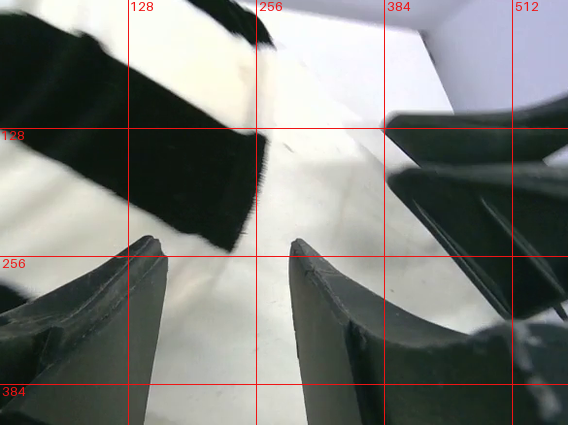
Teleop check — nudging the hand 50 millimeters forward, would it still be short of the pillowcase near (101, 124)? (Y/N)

Y

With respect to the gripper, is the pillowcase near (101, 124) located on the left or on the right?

Left

